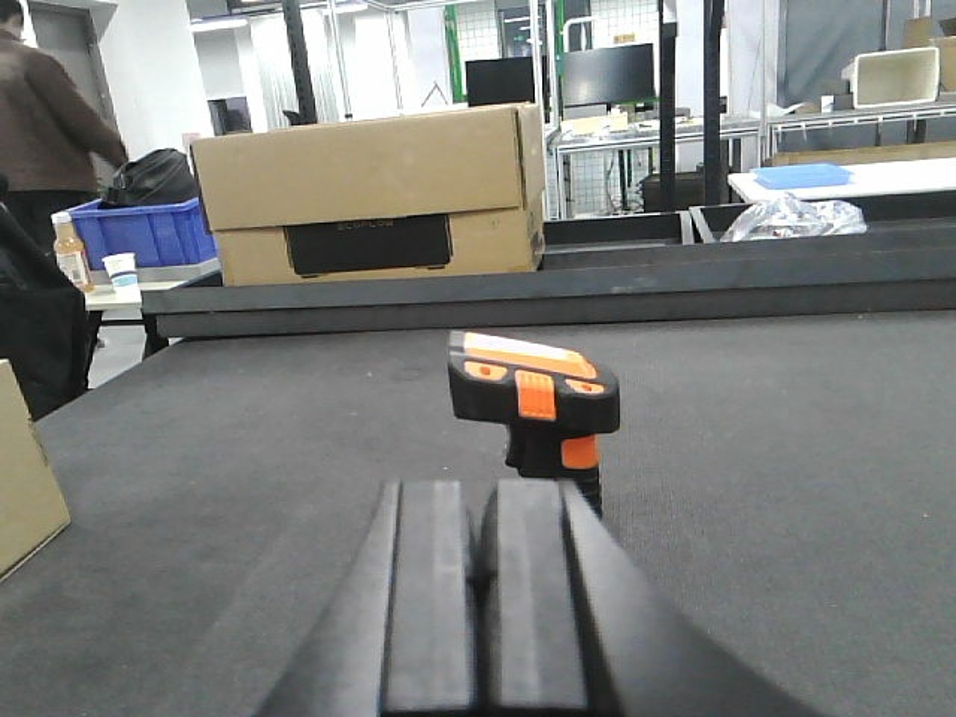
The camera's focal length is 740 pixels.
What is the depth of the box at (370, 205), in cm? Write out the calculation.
True size ≈ 22.3 cm
Edges: (366, 121), (375, 277)
Size in the image = √((375 - 366)² + (277 - 121)²) = 156 px
Distance = focal length × true size / size in the image = 740 × 22.3 / 156 = 105.8 cm
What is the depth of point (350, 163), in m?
1.038
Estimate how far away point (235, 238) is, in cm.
110.8
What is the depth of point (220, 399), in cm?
90.2
